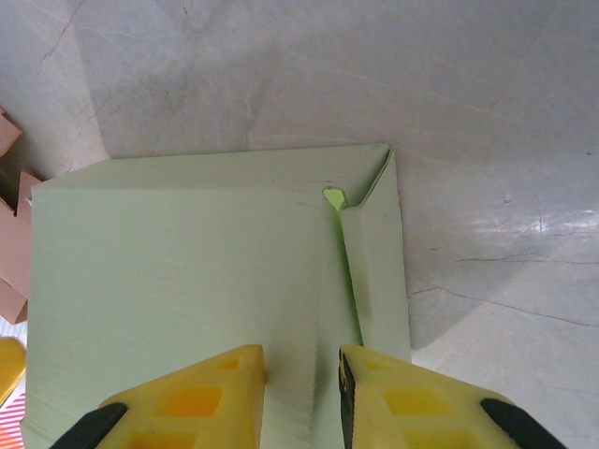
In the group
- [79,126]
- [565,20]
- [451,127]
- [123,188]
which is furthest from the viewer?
[79,126]

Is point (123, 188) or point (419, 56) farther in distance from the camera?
point (123, 188)

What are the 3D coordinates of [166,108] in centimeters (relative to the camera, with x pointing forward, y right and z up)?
(15.1, -5.3, 4.9)

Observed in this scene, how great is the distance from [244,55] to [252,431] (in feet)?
0.361

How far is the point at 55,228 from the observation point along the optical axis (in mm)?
145

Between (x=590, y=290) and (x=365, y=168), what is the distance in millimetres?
79

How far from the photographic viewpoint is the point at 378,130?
11.5cm

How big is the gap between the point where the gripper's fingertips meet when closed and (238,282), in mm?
27

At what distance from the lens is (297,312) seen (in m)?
0.091

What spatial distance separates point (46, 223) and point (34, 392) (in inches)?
2.86

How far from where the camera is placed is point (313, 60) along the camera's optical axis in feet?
0.369

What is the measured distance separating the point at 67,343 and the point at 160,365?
52 mm

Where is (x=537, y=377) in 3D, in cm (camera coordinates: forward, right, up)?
(13.7, 9.2, -5.7)

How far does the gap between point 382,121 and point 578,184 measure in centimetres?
5.6

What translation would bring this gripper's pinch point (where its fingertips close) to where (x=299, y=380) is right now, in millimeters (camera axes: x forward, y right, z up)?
(-2, -1, -3)

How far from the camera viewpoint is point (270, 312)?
0.095 metres

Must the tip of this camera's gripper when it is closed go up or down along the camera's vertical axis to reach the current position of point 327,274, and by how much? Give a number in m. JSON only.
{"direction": "up", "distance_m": 0.023}

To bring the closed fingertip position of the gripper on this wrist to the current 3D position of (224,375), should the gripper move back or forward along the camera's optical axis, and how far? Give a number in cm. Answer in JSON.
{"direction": "back", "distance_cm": 1.9}

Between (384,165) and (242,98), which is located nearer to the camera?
(384,165)

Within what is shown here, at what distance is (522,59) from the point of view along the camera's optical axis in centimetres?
8.8

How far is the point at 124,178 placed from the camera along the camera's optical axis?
0.459 ft

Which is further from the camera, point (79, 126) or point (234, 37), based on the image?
point (79, 126)

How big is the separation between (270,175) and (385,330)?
6.2 cm

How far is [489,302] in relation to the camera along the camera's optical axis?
0.425 ft

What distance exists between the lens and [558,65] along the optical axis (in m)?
0.086

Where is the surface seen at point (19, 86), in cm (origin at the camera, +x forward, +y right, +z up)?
(19.2, -14.6, 7.4)

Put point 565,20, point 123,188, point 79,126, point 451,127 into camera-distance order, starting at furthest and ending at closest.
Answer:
point 79,126
point 123,188
point 451,127
point 565,20
